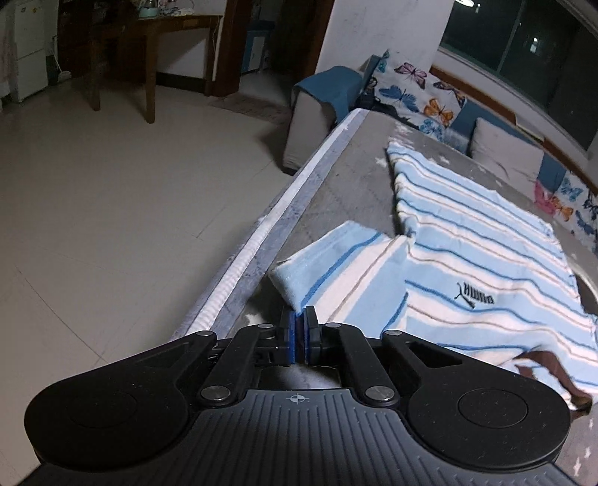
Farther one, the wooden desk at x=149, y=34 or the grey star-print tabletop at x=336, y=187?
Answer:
the wooden desk
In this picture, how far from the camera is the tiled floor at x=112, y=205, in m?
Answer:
approximately 1.090 meters
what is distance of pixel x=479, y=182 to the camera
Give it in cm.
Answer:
approximately 45.2 centimeters
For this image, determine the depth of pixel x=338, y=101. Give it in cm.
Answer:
approximately 113.8 centimeters
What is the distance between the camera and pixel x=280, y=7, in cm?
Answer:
approximately 257.6 centimeters
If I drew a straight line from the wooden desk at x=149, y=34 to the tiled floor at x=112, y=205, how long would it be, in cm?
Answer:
approximately 111.8 centimeters
